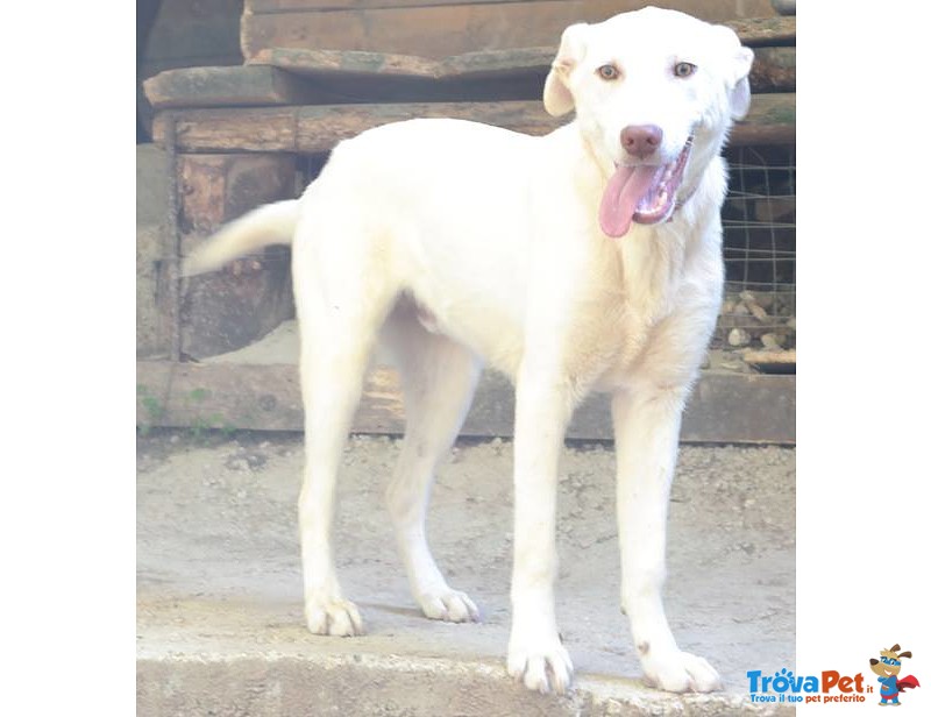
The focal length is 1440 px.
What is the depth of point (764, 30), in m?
5.28
